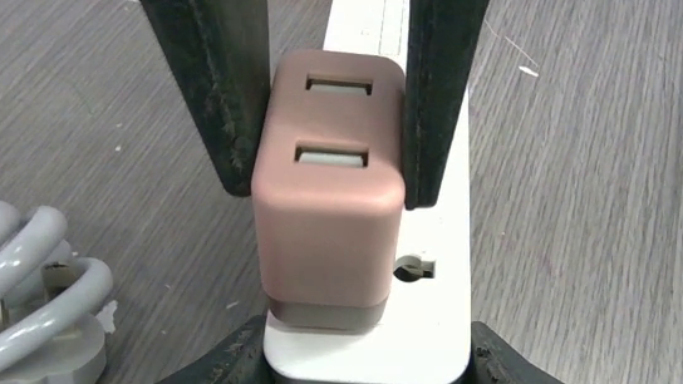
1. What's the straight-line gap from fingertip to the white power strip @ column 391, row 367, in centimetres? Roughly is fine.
3 centimetres
